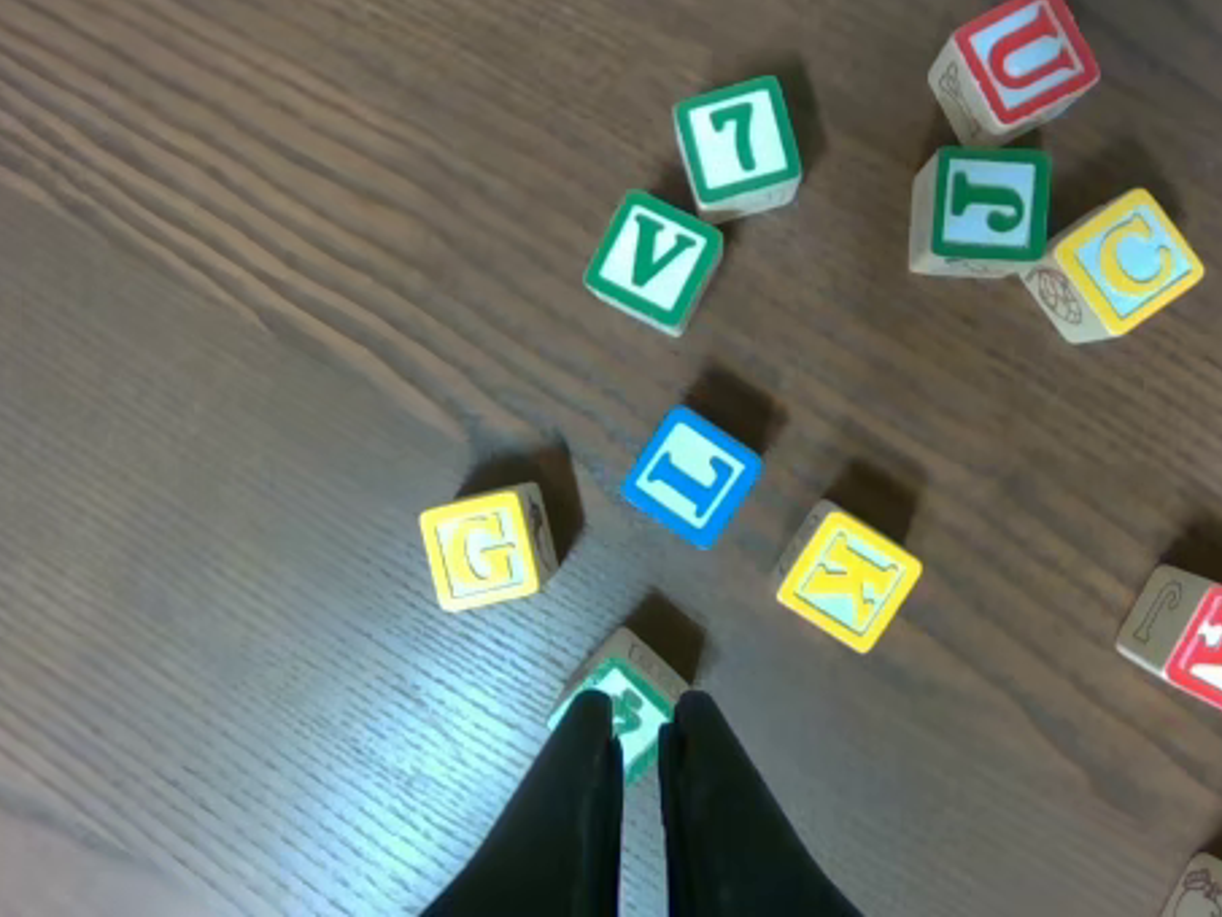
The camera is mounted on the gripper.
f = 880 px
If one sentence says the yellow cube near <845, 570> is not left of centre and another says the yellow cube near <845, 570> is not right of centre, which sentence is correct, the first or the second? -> the first
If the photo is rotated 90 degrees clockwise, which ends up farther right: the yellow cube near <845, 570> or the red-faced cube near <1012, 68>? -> the red-faced cube
